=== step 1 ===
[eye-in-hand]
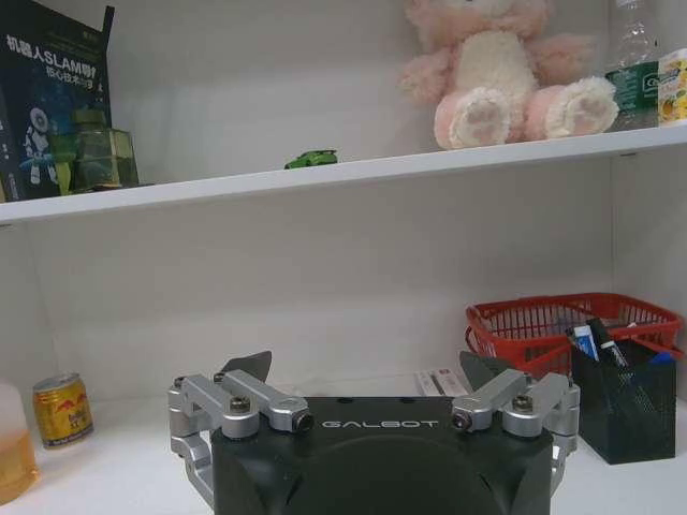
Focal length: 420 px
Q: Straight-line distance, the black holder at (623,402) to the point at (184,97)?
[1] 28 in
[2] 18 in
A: [1]
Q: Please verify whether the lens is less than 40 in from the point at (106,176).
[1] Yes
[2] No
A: [1]
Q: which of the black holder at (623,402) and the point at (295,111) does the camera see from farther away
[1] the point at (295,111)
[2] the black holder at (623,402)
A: [1]
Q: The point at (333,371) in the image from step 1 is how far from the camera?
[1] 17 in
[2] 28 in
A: [2]
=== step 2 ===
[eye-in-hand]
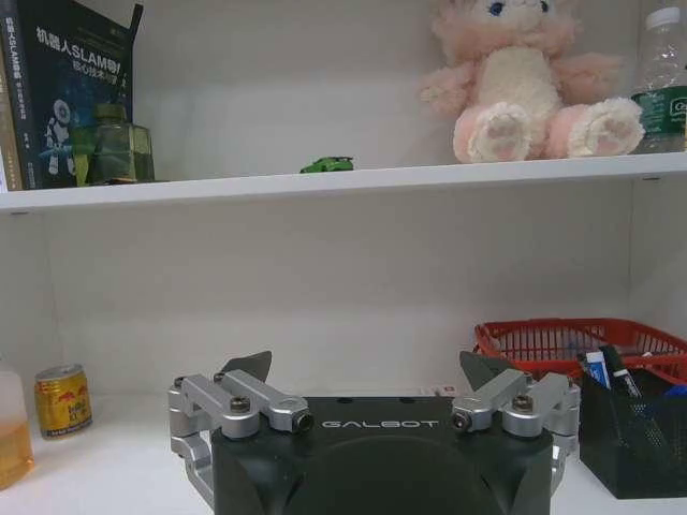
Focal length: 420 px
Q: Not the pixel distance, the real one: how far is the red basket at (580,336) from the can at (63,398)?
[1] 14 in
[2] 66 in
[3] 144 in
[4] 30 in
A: [4]
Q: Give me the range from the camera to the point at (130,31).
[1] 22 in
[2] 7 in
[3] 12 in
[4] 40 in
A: [1]
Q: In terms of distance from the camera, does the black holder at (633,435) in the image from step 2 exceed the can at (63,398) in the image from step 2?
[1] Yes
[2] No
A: [2]
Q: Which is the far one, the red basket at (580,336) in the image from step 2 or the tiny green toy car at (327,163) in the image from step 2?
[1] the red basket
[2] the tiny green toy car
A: [1]
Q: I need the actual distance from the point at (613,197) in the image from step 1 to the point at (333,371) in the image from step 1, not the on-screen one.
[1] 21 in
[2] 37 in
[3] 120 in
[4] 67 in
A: [1]
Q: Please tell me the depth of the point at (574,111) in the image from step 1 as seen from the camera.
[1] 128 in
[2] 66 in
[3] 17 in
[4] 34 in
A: [3]
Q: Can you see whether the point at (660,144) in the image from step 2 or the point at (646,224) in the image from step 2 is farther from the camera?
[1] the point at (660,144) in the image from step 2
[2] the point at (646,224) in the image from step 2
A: [2]
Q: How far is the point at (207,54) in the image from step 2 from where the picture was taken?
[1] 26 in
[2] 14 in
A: [1]
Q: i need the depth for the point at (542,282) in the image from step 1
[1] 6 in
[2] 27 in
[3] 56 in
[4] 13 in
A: [2]
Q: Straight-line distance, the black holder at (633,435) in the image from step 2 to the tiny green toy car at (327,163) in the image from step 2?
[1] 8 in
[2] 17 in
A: [2]
